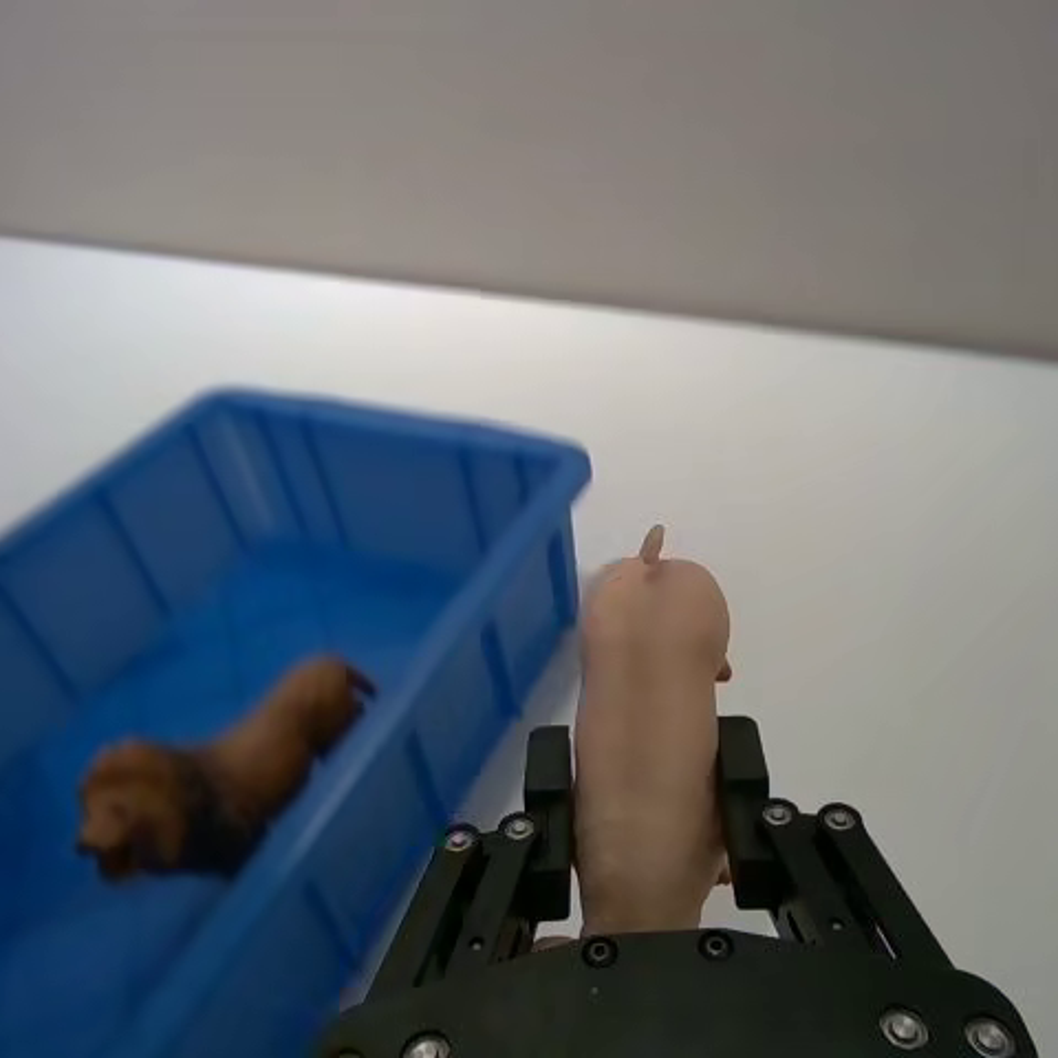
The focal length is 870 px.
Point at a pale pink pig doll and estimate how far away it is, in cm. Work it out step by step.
Position in the image: (653, 611)
Edges: (576, 731), (717, 732)
Span in pixels = sqrt((717 - 576)^2 + (732 - 731)^2) = 141 px
Real span: about 2.7 cm
Distance = focal length * real span / span in pixels = 870 * 2.7 / 141 = 16.7 cm
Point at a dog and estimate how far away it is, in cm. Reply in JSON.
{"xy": [168, 810], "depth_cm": 21.5}
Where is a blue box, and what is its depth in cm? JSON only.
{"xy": [272, 530], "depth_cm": 38.9}
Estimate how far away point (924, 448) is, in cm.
41.2
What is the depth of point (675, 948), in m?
0.116
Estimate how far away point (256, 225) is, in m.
0.637
